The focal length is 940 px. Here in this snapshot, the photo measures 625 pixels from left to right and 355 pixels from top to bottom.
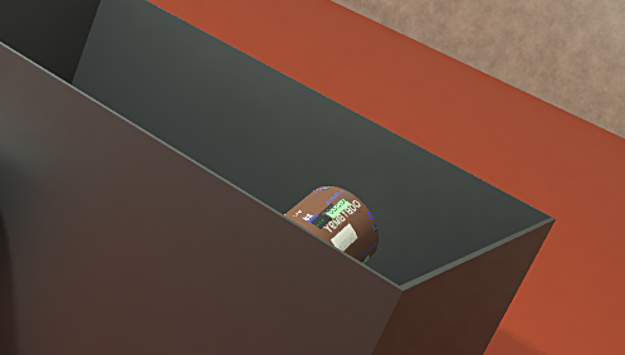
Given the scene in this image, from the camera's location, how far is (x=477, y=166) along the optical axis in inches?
85.52

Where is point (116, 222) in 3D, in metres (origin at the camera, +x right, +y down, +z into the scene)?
(-0.136, 0.031, 0.645)

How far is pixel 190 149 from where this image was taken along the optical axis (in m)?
1.088

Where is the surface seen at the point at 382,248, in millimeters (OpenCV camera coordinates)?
(74, 74, 987)

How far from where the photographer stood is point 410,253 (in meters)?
0.973

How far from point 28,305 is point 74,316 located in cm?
4.5

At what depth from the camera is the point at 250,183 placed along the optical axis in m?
1.054

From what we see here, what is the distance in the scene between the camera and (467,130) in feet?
8.488

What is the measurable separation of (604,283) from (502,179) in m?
0.528

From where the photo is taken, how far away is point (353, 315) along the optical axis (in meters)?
0.568

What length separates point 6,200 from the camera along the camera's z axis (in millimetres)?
691

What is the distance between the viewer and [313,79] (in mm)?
2349

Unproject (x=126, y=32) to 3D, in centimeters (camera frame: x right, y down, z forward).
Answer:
(-22.4, -17.5, 111.8)

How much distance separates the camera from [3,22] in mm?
1013
